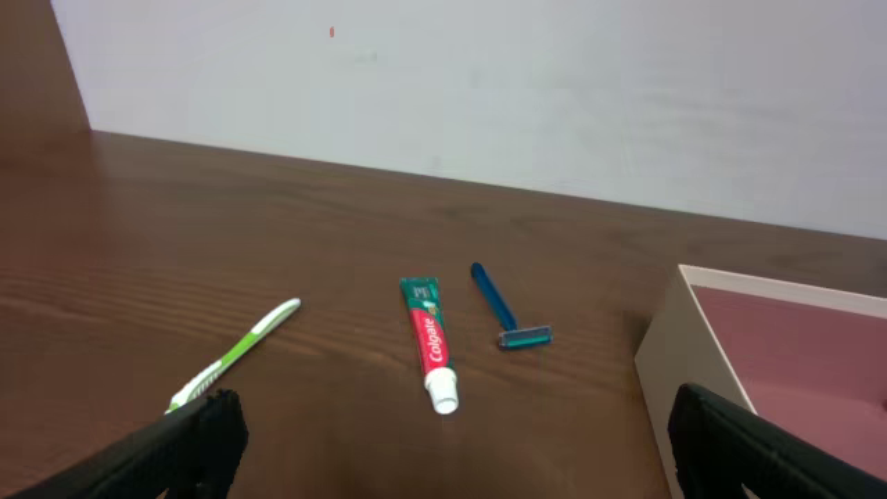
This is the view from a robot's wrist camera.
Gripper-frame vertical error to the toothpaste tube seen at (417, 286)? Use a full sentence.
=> The gripper's vertical error to the toothpaste tube seen at (417, 286), expressed in its own frame, is 5.1 inches down.
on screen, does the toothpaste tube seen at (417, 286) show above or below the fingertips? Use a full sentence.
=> In the image, the toothpaste tube seen at (417, 286) is above the fingertips.
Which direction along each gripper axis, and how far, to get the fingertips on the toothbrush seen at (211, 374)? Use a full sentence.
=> In the end effector's own frame, reaching the toothbrush seen at (211, 374) takes a move of 6.1 inches left, 5.2 inches down and 6.2 inches forward.
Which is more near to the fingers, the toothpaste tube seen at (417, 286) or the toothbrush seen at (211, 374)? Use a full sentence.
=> The hand is nearer to either the toothpaste tube seen at (417, 286) or the toothbrush seen at (211, 374), and that one is the toothbrush.
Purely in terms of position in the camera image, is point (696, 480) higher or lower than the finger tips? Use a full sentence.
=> Point (696, 480) is lower in the camera image.
